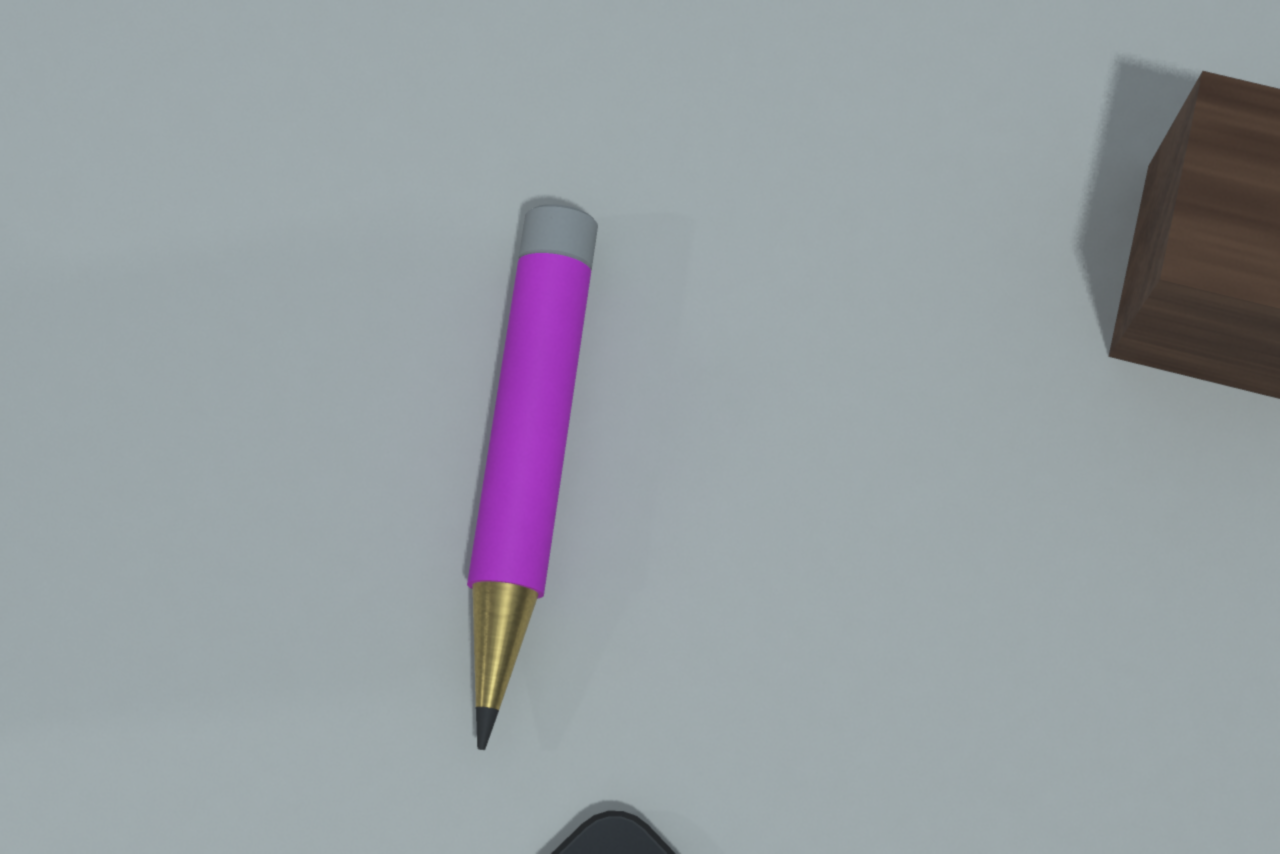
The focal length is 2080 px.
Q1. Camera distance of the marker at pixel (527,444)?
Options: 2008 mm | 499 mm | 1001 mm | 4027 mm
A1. 499 mm

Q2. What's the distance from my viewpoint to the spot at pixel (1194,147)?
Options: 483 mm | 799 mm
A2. 483 mm

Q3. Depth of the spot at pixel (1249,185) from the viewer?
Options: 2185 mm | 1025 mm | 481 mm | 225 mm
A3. 481 mm

